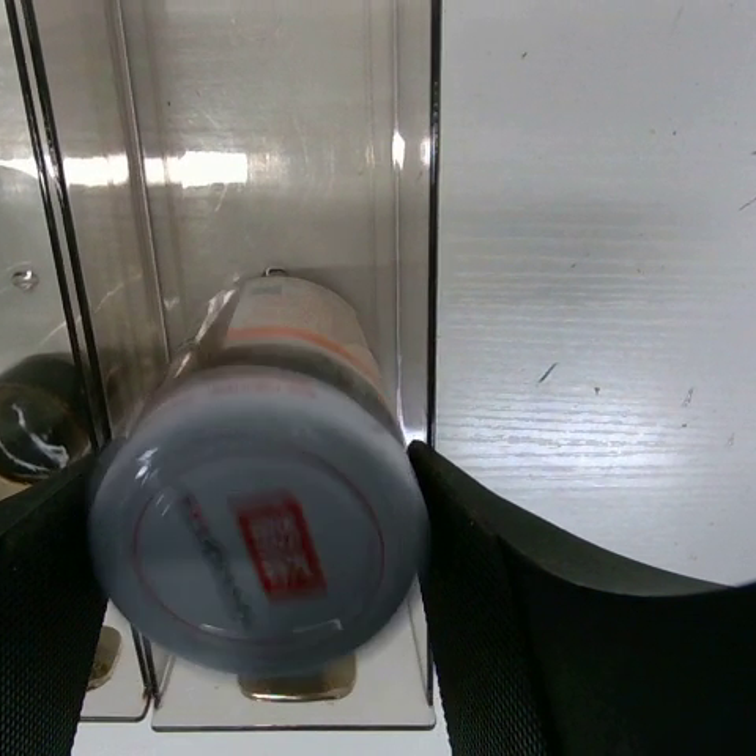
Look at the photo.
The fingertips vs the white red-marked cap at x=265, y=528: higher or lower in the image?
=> The fingertips are higher in the image.
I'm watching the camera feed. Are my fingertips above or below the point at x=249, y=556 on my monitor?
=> The fingertips appear above the point at x=249, y=556 in the frame.
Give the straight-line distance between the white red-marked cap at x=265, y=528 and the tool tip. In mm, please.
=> The white red-marked cap at x=265, y=528 is located 44 millimeters from the end effector's fingertips.
